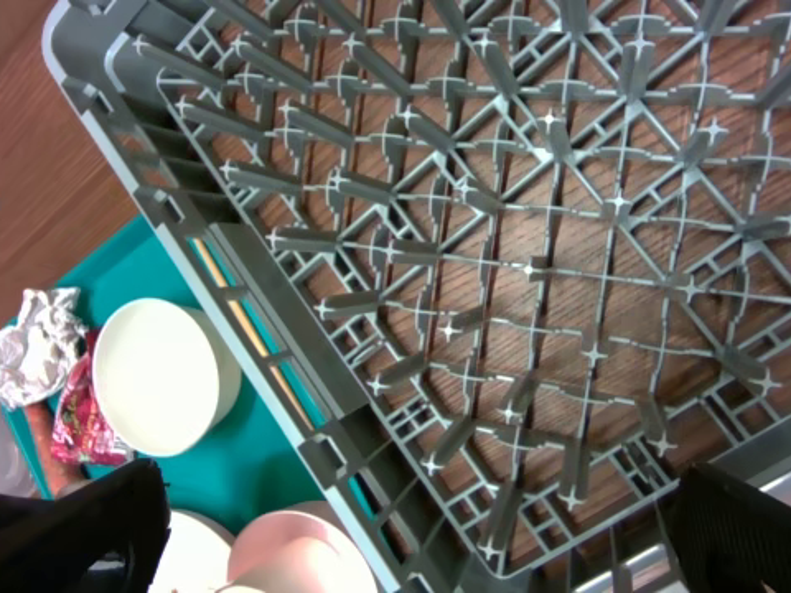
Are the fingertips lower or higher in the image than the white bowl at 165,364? The fingertips are lower in the image.
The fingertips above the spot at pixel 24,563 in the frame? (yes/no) Yes.
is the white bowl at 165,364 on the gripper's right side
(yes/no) No
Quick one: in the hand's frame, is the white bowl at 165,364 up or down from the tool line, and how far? Move 14.3 cm down.
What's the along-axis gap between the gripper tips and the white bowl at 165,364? 26.8 cm in the pointing direction.
